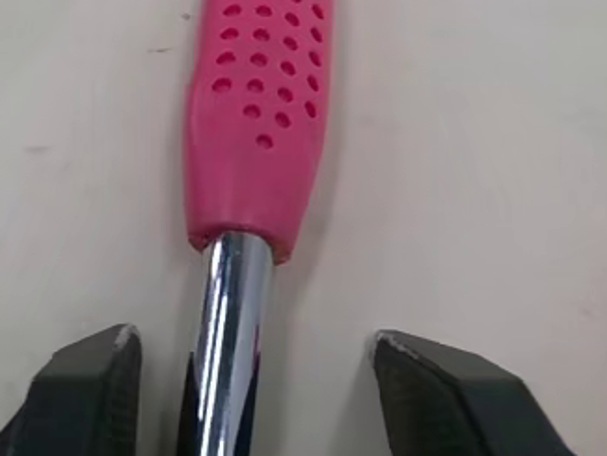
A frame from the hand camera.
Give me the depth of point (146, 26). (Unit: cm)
13 centimetres.

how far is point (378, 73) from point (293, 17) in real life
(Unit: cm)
2 centimetres.

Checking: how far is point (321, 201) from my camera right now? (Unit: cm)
11 centimetres.

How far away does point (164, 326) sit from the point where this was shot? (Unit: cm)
10 centimetres.

